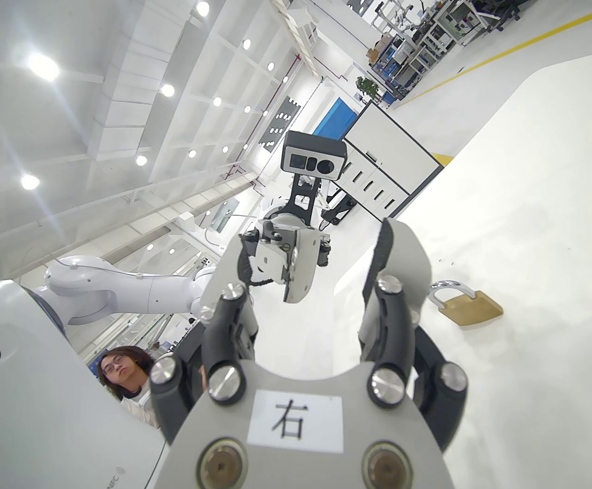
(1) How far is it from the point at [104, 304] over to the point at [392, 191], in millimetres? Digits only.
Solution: 2185
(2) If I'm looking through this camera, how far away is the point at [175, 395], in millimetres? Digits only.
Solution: 61
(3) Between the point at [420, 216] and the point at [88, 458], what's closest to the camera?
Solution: point at [88, 458]
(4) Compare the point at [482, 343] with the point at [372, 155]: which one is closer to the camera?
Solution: point at [482, 343]
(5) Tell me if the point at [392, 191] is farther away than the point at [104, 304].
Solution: Yes
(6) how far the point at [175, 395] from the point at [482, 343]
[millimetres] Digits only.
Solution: 244
